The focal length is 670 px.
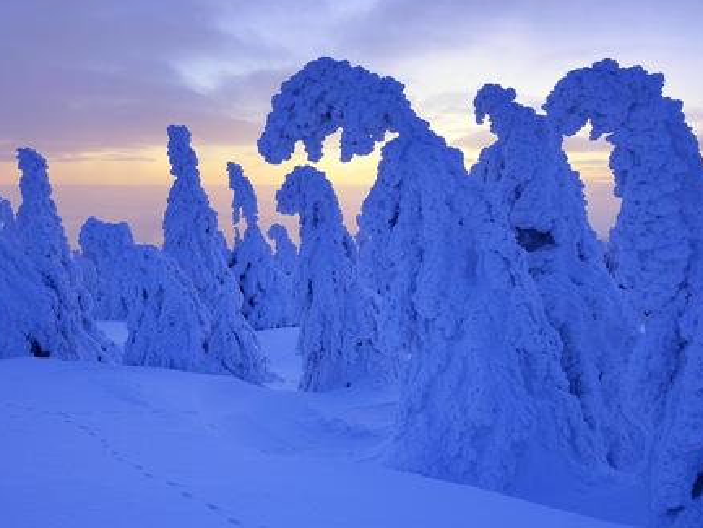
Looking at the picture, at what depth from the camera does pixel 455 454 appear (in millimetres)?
10791

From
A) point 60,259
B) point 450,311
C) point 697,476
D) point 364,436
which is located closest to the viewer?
point 697,476

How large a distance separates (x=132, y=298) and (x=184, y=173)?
8.88m

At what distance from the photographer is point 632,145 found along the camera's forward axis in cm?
903

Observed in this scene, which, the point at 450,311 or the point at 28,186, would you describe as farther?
the point at 28,186

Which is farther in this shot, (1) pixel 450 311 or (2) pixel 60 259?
(2) pixel 60 259

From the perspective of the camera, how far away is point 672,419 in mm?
8572

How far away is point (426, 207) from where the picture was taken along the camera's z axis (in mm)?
11392

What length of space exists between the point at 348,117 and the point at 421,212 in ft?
7.08

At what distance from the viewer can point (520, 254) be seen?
1168cm

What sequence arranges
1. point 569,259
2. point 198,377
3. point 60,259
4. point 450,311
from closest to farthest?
point 450,311
point 569,259
point 198,377
point 60,259

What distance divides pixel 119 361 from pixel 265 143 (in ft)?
58.0

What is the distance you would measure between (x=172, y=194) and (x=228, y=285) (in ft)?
17.5

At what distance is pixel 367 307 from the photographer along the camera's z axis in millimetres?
24872

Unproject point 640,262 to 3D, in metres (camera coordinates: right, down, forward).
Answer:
(3.85, -0.02, 8.88)

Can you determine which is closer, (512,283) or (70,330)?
(512,283)

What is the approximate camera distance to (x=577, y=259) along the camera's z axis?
1435cm

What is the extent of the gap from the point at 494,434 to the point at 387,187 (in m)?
4.60

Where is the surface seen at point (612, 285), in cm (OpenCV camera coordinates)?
(563, 46, 1436)

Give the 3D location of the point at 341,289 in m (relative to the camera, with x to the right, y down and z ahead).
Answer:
(-0.36, 0.97, 24.67)

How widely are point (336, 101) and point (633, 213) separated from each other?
5663mm

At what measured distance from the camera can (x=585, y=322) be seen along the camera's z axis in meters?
13.6

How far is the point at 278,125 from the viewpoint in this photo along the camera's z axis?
41.0ft
